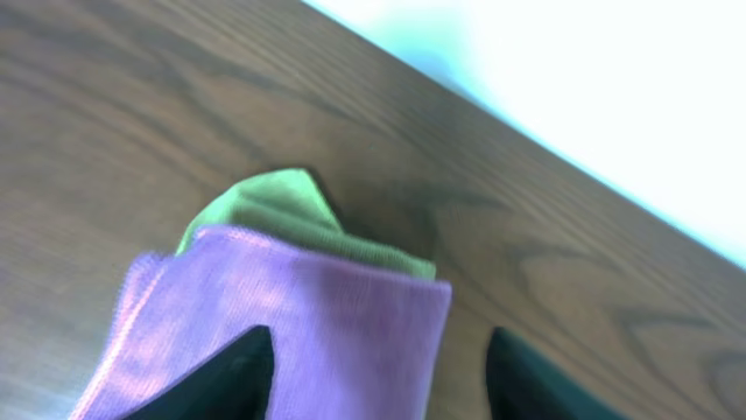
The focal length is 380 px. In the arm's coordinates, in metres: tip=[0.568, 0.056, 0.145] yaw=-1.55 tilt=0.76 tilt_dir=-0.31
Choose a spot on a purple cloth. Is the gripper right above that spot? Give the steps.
Purple cloth: at (353, 316)
Going straight down, the gripper lands at: (314, 326)
Error right in the image: about 0.019 m
Error up in the image: about 0.005 m
Image right, in the arm's axes = (cos(yaw), sin(yaw)) = (cos(-1.55), sin(-1.55)) = (0.021, -1.000)
Image up, in the arm's axes = (-sin(yaw), cos(yaw)) = (1.000, 0.021)
Move = error right * image right + error up * image up = 0.019 * (0.021, -1.000) + 0.005 * (1.000, 0.021) = (0.005, -0.019) m
Target = tip + move = (0.568, 0.056) + (0.005, -0.019) = (0.573, 0.037) m
Distance to move = sqrt(0.005^2 + (-0.019)^2) = 0.01965 m
Lined up (within 0.02 m)? 0.01965 < 0.02, so yes
